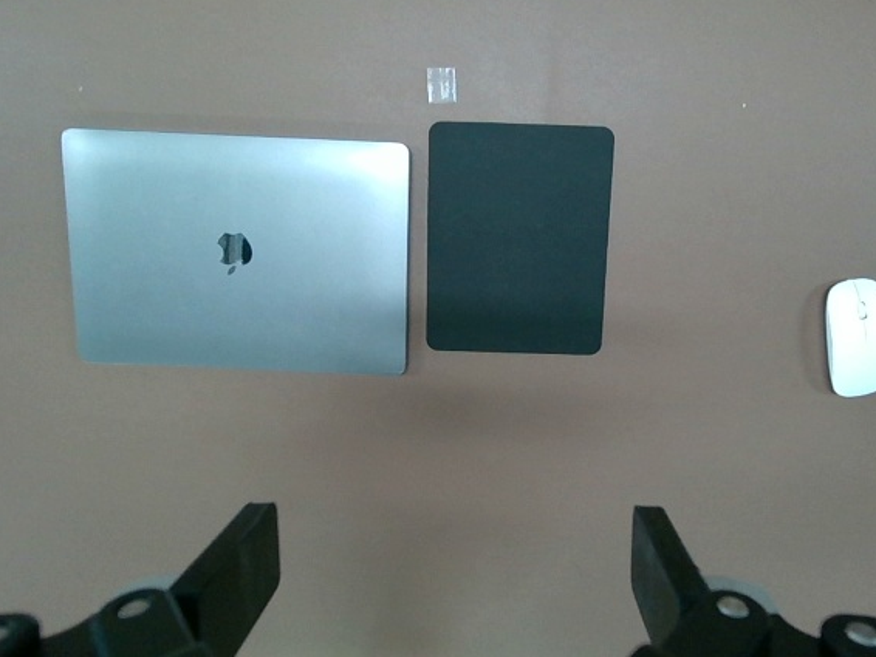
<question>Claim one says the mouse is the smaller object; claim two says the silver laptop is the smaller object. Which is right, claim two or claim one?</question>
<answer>Claim one</answer>
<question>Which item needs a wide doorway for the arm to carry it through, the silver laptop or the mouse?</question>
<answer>The silver laptop</answer>
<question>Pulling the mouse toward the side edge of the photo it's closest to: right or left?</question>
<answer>Right</answer>
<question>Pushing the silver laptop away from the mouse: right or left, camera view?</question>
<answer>Left</answer>
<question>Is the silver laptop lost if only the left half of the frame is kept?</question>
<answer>No</answer>
